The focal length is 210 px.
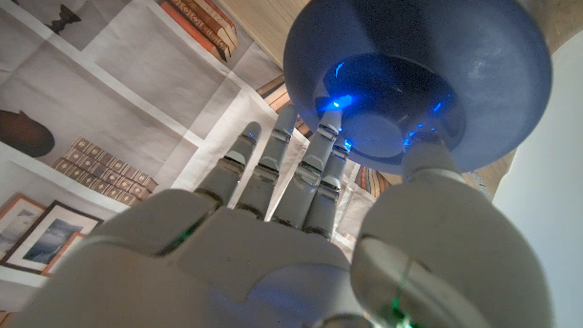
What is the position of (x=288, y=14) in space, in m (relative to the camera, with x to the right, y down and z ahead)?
(-0.004, -0.238, 0.377)

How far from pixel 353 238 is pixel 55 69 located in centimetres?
70.5

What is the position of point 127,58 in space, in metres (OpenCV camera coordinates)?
(-0.290, -0.172, 0.396)

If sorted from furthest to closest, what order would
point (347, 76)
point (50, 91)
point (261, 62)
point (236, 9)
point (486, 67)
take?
1. point (261, 62)
2. point (236, 9)
3. point (50, 91)
4. point (347, 76)
5. point (486, 67)

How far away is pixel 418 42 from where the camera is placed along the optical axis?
0.302 ft

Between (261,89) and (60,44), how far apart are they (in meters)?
0.331

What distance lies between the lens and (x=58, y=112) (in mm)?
358

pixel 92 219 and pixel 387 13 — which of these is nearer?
pixel 387 13

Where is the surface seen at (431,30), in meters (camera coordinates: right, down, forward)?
(0.058, -0.051, 0.088)

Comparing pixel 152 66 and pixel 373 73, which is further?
pixel 152 66

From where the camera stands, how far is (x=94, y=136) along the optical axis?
1.239ft

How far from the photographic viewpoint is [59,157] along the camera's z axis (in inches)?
14.15

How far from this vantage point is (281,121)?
5.79 inches

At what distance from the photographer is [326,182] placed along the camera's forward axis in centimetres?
13.2

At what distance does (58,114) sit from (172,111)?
0.518 ft

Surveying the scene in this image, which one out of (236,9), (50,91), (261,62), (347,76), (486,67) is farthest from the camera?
(261,62)

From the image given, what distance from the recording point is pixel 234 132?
0.486 m

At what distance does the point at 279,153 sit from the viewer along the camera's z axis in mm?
133

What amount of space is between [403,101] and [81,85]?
0.488 m

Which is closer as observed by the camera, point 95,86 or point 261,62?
point 95,86

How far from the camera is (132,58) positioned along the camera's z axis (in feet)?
1.310

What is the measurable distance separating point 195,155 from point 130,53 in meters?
0.195

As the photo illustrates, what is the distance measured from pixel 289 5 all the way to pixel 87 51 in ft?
1.124
